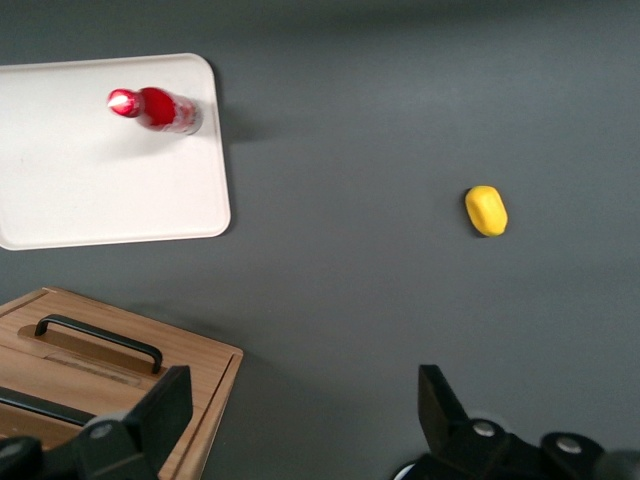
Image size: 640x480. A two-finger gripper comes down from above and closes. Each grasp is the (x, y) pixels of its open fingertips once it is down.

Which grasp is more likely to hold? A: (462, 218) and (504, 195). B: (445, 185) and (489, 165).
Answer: A

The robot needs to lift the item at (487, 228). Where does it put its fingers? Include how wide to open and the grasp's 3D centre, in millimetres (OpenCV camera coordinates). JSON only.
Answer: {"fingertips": [[465, 218], [502, 200]], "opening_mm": 63, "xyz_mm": [243, -47, 587]}

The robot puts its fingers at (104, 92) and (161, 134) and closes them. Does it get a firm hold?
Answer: Yes

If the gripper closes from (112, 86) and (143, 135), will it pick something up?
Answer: Yes

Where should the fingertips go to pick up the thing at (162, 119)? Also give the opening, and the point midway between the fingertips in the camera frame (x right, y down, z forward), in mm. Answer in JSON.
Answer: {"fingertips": [[142, 131], [148, 82]], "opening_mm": 53, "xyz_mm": [-197, -147, 420]}

